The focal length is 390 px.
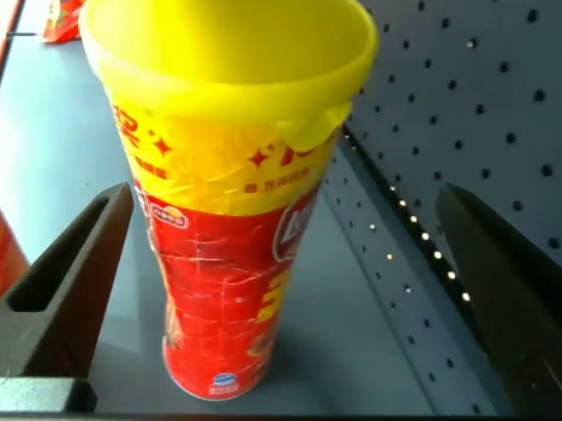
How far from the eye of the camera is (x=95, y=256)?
0.093 m

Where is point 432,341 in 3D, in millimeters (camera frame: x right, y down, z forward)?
(95, 82, 252)

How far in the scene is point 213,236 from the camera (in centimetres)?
11.0

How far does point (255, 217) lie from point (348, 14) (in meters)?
0.058

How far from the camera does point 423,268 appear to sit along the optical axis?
0.260 m

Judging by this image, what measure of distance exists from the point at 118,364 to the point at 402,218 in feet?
0.697

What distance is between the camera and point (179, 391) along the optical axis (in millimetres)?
232

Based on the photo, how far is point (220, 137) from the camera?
0.084 m

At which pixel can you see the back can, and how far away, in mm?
(229, 246), 114 mm

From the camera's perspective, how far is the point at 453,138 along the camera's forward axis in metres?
0.241

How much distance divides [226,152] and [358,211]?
23.3 centimetres

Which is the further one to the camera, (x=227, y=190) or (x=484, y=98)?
(x=484, y=98)

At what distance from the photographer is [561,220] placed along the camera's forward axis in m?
0.189

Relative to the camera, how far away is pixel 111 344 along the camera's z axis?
0.793 ft

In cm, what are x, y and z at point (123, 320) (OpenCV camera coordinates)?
(-10.6, 7.4, 25.4)

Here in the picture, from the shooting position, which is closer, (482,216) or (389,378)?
(482,216)

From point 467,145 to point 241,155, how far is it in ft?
0.611
